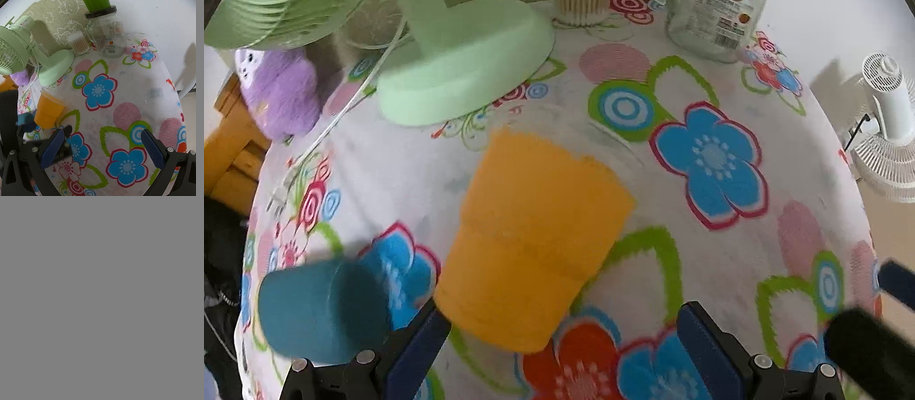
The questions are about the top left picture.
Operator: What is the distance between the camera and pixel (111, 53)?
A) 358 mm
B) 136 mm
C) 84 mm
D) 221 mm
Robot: D)
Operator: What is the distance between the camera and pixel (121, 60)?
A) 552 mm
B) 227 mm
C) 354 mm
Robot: B)
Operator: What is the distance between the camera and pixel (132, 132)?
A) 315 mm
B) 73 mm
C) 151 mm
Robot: C)
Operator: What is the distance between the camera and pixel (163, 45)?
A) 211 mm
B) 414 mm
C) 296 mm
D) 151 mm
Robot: C)
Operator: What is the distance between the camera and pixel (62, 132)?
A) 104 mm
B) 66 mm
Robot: A)
